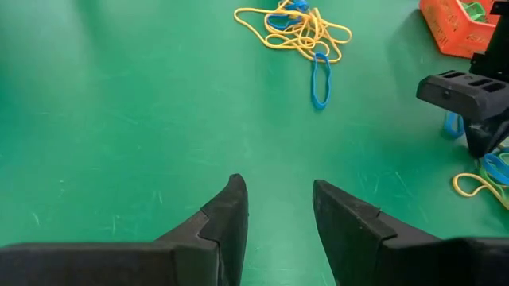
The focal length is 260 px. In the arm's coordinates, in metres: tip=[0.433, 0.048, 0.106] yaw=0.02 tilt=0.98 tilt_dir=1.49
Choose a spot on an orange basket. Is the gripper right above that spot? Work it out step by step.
Orange basket: pixel (462, 35)
Where the gripper would land: (252, 248)
Gap right in the image ≈ 0.268 m
Gap up in the image ≈ 0.262 m
Image right, in the arm's axes = (cos(yaw), sin(yaw)) = (cos(0.02), sin(0.02)) = (1.000, 0.020)
Image up, in the arm's axes = (-sin(yaw), cos(yaw)) = (-0.020, 1.000)
Move = gap right · image right + gap up · image up = 0.268 · (1.000, 0.020) + 0.262 · (-0.020, 1.000) = (0.263, 0.267) m
Target = tip + move = (0.433, 0.048) + (0.263, 0.267) = (0.696, 0.315) m
Distance to move = √(0.263² + 0.267²) = 0.375 m
Lined up (within 0.02 m)? 0.375 ≥ 0.02, so no
